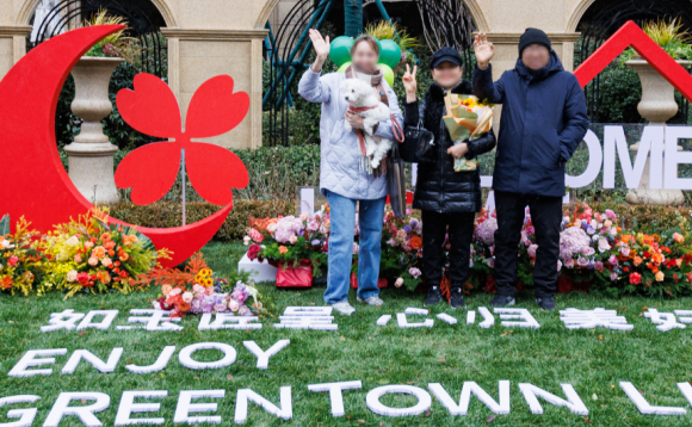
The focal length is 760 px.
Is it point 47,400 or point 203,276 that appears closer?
point 47,400

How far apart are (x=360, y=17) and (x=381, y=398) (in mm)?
8640

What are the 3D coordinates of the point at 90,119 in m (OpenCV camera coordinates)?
(-2.89, -1.07, 8.84)

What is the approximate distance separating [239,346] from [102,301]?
1.48 meters

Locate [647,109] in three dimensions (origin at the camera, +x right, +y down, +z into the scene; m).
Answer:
(3.58, -1.24, 8.85)

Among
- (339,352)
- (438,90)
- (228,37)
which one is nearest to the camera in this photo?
(339,352)

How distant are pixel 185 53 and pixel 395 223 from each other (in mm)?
5647

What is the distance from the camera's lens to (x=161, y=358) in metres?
4.09

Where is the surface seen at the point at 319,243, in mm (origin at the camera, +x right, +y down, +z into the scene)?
(-195, 223, 5685)

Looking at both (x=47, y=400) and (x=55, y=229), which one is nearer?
(x=47, y=400)

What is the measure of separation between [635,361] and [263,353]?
1.97 meters

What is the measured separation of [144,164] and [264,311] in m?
1.63

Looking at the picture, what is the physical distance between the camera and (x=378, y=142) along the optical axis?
493 cm

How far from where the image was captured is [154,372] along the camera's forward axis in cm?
394

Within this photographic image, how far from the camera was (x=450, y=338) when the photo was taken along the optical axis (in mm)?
4436

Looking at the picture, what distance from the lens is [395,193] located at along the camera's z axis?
511cm

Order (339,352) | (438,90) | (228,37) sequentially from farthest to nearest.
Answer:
(228,37), (438,90), (339,352)

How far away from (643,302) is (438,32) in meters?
9.67

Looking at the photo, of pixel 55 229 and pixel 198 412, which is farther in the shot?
pixel 55 229

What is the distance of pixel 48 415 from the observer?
340cm

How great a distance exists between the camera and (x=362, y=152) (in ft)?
16.3

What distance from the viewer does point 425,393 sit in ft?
11.7

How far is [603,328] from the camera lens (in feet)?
15.1
